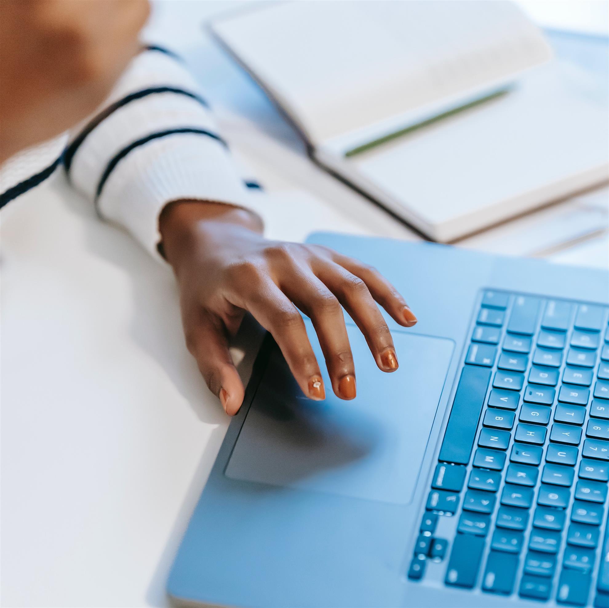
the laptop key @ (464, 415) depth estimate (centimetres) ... 65.9
